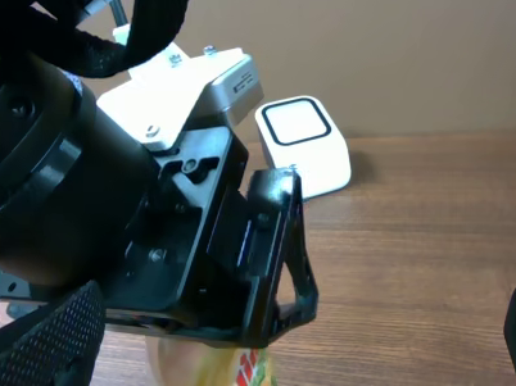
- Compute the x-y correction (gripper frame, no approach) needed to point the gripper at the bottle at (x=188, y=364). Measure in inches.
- Left: 1.9 in; down: 3.2 in
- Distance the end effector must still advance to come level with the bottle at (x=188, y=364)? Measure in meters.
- 0.049 m
